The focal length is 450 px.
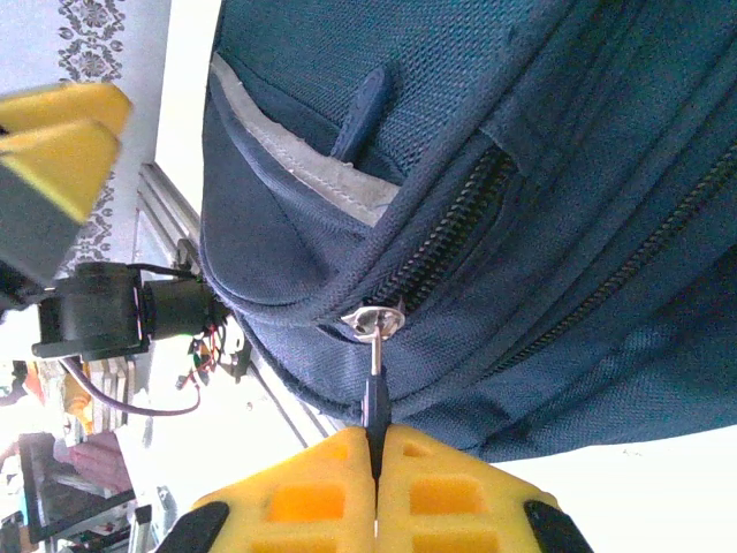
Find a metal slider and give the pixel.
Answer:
[373,317]

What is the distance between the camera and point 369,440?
84 millimetres

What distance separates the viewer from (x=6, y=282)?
19.2 cm

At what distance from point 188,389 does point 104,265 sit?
22.3 centimetres

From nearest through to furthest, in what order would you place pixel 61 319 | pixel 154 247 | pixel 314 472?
pixel 314 472, pixel 61 319, pixel 154 247

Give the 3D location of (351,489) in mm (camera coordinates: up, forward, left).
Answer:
(-31, 67, 3)

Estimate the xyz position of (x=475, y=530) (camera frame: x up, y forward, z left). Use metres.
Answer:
(-0.032, 0.058, -0.014)

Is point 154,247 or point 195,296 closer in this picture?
point 195,296

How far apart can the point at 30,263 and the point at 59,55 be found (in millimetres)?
526

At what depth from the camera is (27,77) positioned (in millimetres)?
551

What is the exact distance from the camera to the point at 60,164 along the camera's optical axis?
0.563ft

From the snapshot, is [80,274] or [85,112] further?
[80,274]

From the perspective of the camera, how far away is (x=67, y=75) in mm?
572

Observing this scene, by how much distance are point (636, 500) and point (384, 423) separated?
0.150 meters

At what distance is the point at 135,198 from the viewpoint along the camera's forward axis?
699 mm

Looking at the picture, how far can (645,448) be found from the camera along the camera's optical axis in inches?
6.83

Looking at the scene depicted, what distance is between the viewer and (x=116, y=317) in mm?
400

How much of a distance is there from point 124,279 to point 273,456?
210 millimetres
